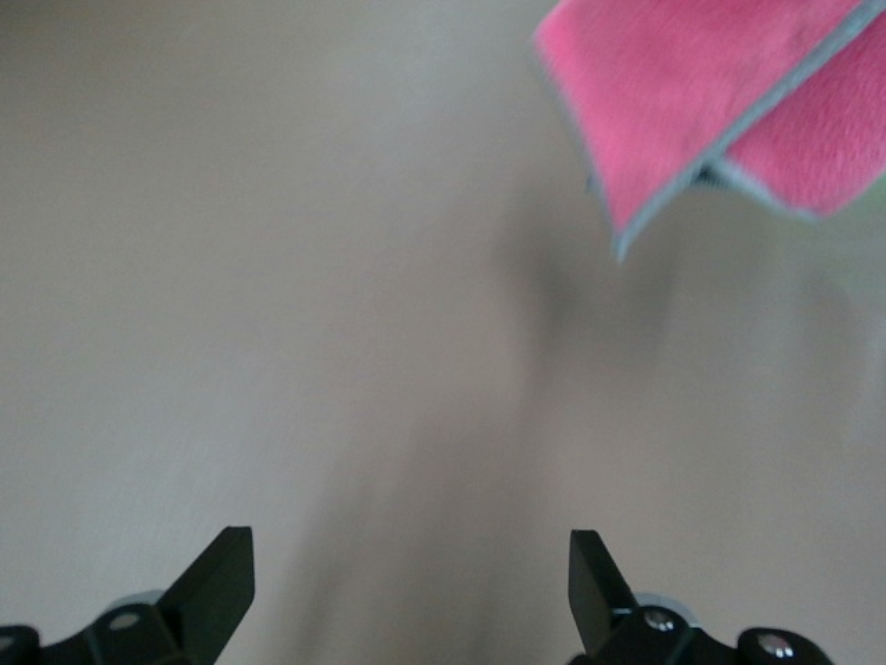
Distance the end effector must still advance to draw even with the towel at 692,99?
32 mm
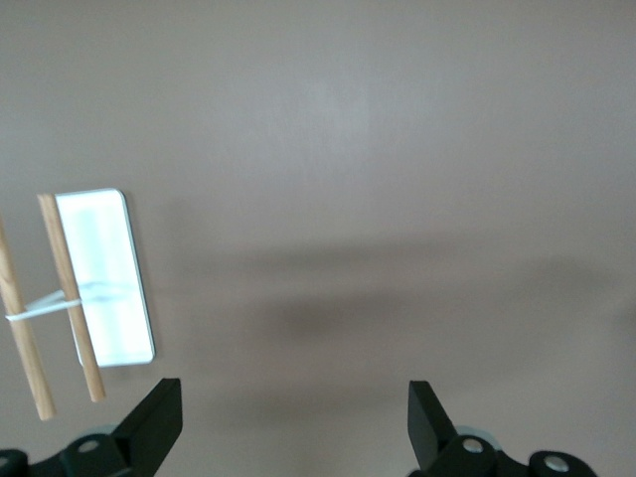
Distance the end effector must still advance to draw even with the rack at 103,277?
349 mm
